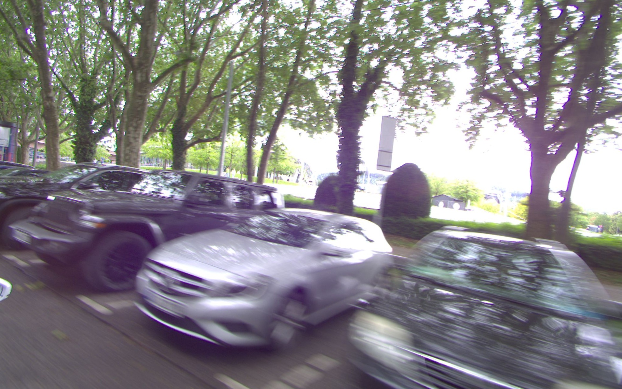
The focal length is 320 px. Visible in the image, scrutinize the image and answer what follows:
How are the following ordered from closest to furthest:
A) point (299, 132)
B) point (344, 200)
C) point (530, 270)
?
point (530, 270) → point (344, 200) → point (299, 132)

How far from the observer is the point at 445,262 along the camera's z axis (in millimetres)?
4610

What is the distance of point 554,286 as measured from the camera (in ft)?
13.2

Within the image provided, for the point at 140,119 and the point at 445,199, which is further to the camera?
the point at 445,199

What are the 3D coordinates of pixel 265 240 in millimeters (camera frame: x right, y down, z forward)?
(-568, 555, 4016)

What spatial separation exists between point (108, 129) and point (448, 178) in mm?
58903

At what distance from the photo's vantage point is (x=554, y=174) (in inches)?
453

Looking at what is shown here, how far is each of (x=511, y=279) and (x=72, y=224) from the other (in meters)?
5.32

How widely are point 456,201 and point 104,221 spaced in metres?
65.3

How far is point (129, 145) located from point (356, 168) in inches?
384

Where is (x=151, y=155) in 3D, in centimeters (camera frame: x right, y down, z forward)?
(-2800, -665, 5667)

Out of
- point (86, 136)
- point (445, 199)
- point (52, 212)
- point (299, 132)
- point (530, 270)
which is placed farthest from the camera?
point (445, 199)

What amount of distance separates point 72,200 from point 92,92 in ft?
106

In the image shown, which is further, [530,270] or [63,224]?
[63,224]

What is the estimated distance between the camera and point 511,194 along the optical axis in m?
50.2

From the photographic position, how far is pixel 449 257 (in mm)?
4783

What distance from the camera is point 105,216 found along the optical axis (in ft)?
13.3

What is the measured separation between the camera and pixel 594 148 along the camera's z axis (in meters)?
5.32

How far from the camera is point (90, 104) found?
30.2 meters

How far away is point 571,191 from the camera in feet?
17.7

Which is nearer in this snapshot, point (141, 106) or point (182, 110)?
point (141, 106)

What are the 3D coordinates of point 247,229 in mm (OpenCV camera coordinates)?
(-906, 483, 4595)

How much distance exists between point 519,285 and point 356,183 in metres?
12.0
